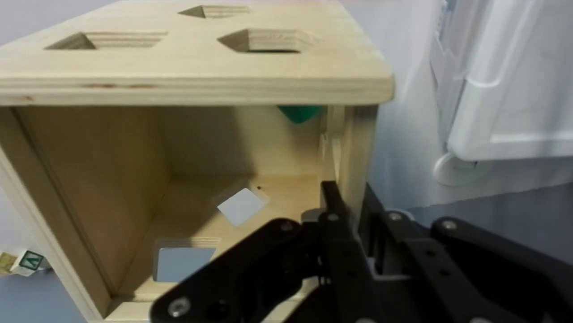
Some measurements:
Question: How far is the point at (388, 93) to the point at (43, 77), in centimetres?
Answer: 9.6

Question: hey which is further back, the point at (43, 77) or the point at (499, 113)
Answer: point at (499, 113)

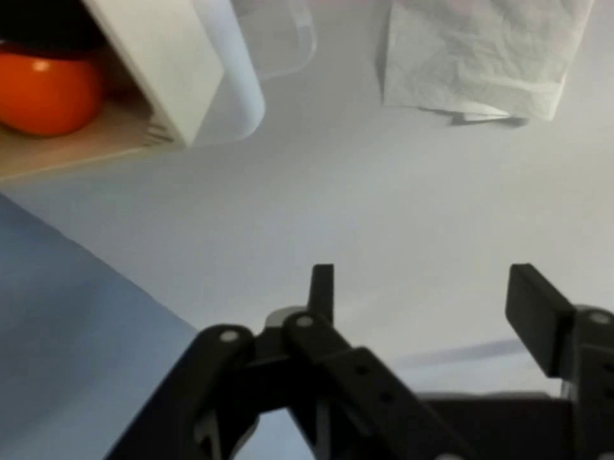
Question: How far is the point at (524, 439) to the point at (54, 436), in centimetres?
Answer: 42.6

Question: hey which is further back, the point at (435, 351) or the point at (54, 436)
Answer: point at (435, 351)

